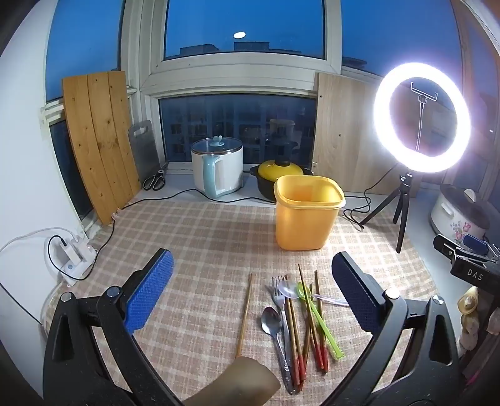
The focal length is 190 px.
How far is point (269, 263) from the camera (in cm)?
39.6
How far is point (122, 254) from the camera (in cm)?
38.2
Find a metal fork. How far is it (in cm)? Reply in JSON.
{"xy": [278, 298], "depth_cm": 32.1}
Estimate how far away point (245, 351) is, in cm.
23.3
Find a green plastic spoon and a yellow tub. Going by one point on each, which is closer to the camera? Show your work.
Green plastic spoon: at (336, 351), depth ≈ 21.7 cm
Yellow tub: at (309, 203), depth ≈ 34.1 cm
Compare the depths: 21.7 < 34.1
Answer: green plastic spoon
